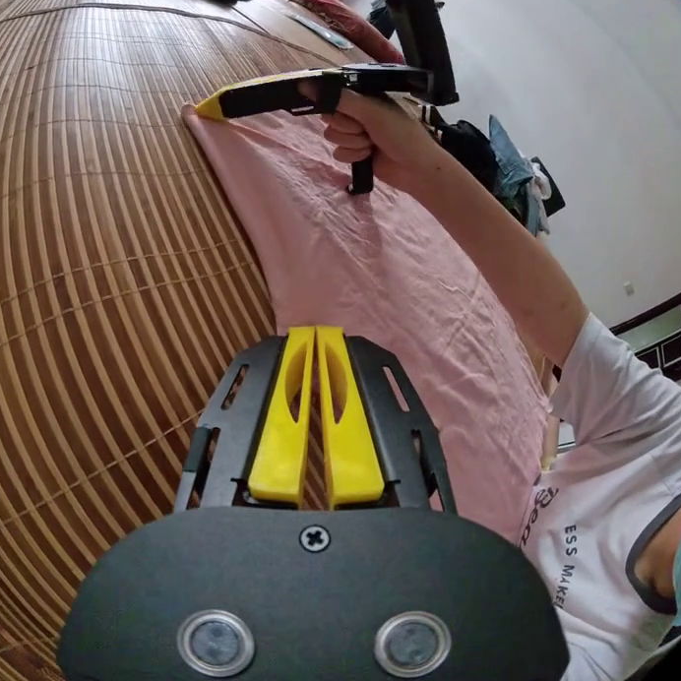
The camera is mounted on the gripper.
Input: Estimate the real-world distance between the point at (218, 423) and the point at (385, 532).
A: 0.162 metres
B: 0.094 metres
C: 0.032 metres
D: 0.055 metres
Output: D
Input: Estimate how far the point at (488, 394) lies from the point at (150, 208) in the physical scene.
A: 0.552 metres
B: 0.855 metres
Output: A
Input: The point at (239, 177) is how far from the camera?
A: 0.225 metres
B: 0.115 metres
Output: A
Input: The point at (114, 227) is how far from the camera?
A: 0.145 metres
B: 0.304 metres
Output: A
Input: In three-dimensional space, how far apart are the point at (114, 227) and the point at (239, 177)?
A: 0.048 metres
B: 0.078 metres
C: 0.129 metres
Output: C
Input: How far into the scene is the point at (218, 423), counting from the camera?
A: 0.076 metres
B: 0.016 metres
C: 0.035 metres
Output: A
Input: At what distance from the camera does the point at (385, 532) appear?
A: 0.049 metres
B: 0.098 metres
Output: A
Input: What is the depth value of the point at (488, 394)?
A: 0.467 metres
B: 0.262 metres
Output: A
